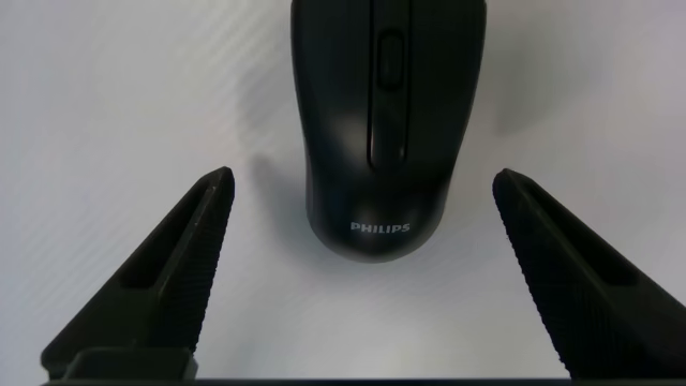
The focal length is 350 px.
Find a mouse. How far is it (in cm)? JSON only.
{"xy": [387, 53], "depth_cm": 9.8}
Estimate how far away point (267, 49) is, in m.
0.126
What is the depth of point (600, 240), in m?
0.086
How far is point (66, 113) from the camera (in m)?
0.138
